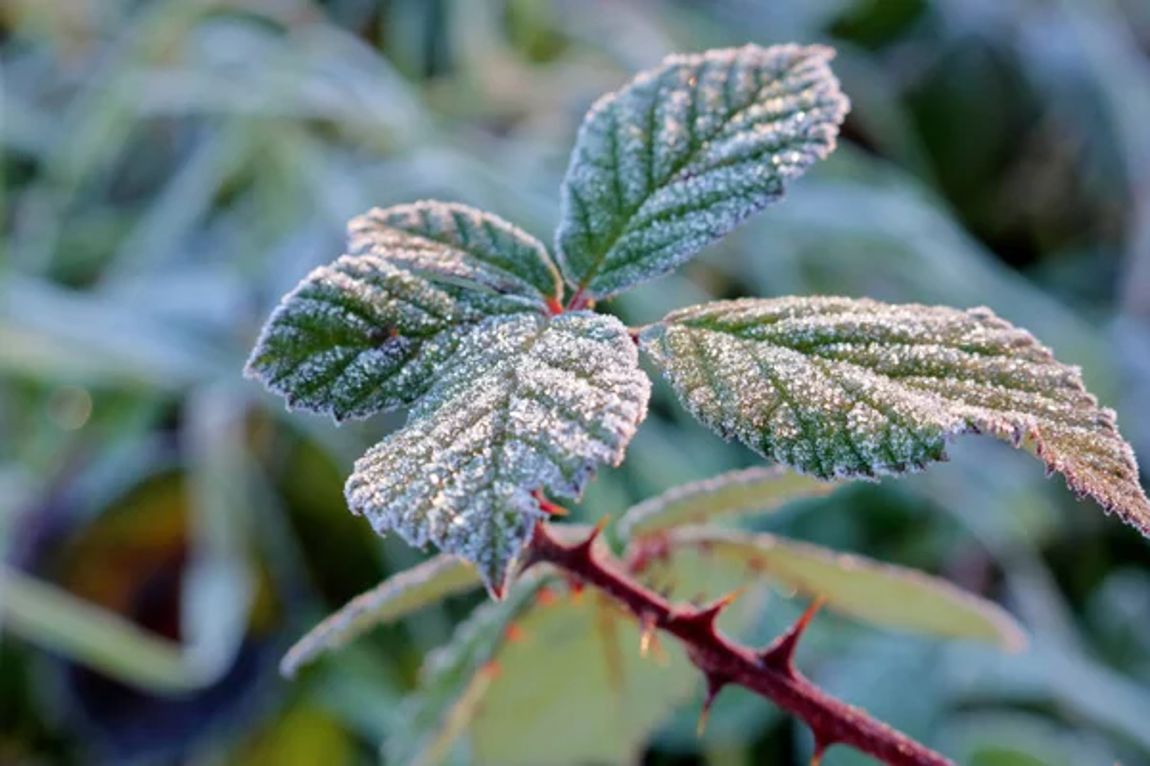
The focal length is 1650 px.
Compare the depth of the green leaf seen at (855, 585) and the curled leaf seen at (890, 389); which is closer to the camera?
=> curled leaf
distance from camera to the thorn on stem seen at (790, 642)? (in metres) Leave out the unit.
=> 0.16
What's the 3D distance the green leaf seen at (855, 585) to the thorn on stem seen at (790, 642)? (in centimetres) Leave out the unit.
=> 4
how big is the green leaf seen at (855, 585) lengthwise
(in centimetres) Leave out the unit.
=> 5
